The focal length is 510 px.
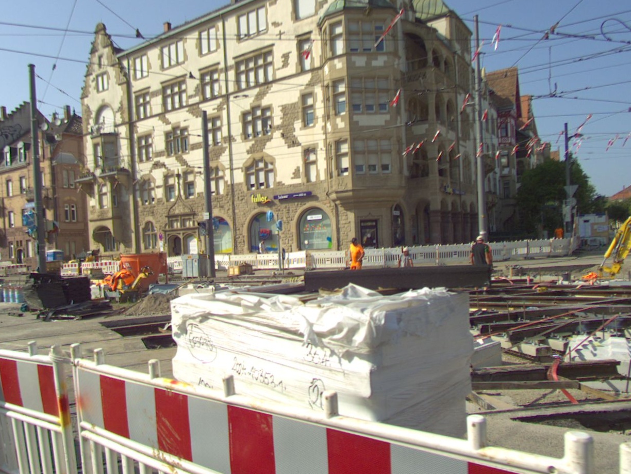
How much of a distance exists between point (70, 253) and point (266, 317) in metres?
45.8

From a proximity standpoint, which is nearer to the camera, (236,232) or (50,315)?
(50,315)

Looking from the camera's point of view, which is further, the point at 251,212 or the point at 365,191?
the point at 251,212

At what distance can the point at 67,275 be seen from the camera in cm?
3888

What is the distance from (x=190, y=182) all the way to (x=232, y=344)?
106 feet

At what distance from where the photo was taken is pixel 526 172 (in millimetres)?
69122

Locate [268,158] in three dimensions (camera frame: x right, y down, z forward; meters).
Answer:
(-3.36, -5.32, 36.06)

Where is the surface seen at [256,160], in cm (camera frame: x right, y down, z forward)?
(-426, -529, 3666)

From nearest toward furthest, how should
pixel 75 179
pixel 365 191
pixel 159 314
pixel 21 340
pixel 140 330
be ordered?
pixel 21 340 < pixel 140 330 < pixel 159 314 < pixel 365 191 < pixel 75 179

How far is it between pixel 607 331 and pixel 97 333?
974 cm

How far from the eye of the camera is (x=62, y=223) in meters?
50.0

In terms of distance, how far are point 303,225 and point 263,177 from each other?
4.52 meters

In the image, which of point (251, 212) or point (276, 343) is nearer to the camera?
point (276, 343)

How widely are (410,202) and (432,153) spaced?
138 inches

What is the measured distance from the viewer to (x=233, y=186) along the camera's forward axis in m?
37.6

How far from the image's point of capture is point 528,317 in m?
10.3

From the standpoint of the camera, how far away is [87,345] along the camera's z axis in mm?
9339

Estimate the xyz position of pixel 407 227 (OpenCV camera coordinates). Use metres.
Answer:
(6.19, -0.58, 36.94)

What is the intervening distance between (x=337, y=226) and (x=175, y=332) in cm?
2309

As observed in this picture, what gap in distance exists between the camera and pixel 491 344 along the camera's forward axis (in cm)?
836

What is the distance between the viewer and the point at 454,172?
40.8 meters

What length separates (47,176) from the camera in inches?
1959

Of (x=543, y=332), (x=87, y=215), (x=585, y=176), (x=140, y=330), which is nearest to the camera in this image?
(x=543, y=332)
